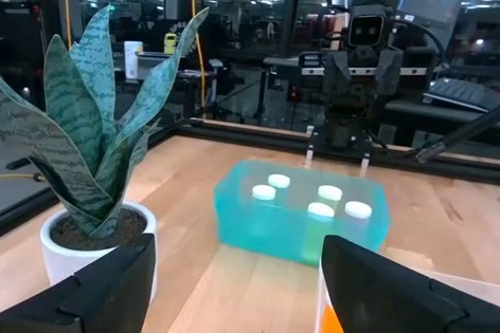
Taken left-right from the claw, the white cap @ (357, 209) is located 15.6 centimeters right.
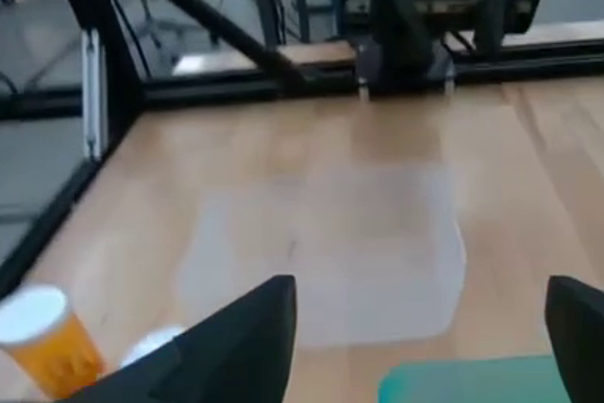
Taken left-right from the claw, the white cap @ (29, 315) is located 21.7 centimeters left.
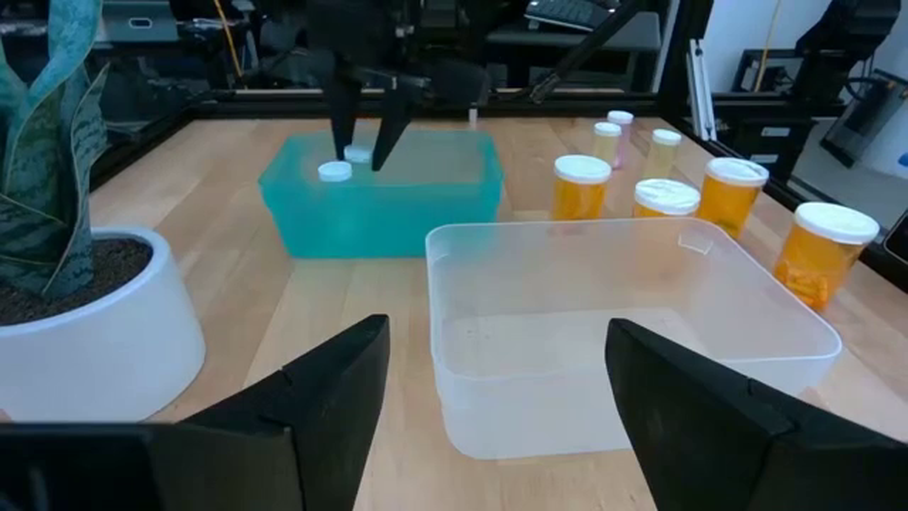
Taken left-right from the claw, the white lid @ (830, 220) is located 24.2 centimeters right.
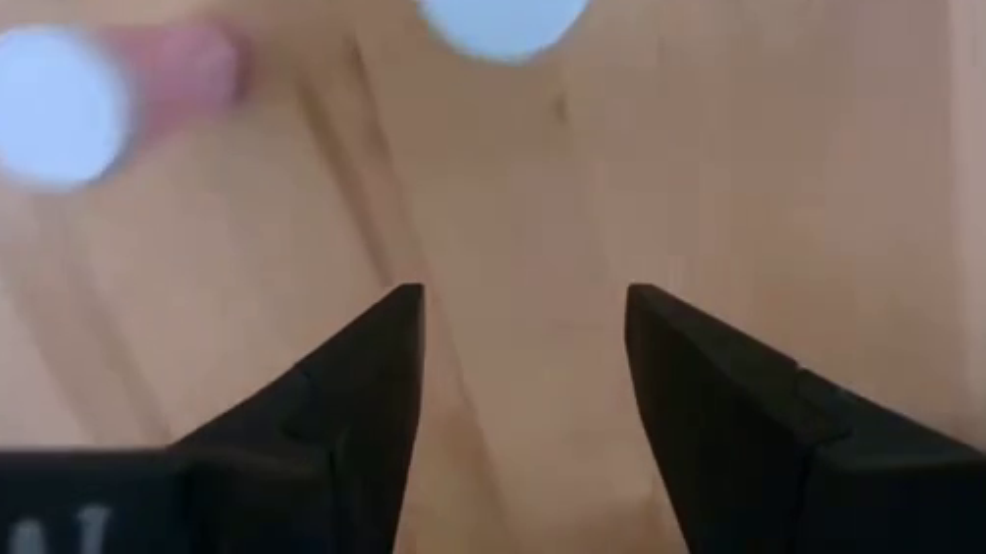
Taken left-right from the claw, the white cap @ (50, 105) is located 7.3 centimeters left.
